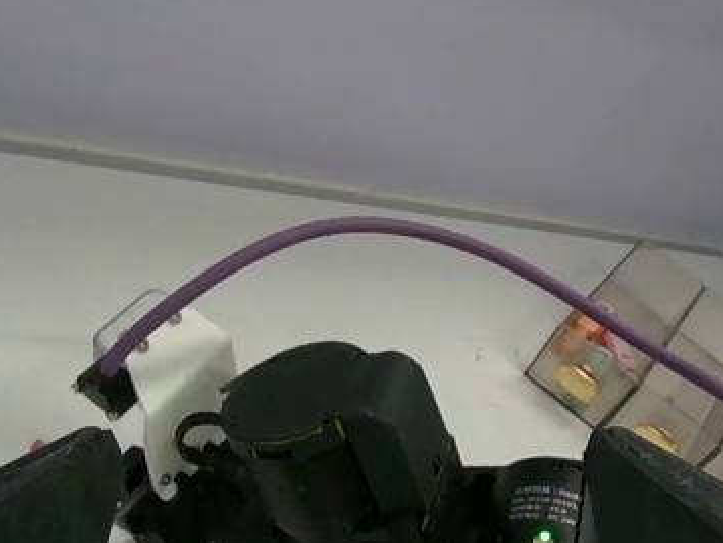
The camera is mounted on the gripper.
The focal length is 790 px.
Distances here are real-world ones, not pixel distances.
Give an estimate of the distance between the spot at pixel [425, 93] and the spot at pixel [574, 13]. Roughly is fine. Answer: 0.15m
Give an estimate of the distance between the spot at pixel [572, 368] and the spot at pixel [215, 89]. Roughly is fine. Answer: 0.39m
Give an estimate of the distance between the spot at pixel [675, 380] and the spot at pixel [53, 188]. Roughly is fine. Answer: 0.58m
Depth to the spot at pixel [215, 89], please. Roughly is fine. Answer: 0.70m
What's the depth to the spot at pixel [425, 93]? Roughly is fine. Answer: 0.76m
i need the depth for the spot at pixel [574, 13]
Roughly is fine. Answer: 0.74m
